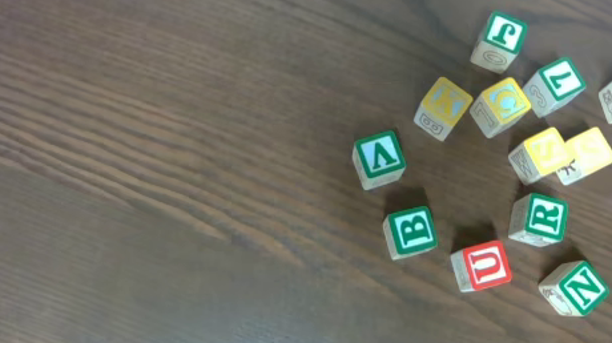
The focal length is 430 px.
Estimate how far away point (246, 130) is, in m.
0.336
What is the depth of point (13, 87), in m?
0.327
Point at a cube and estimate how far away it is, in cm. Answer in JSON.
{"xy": [574, 287], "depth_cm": 30.5}
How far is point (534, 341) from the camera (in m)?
0.327
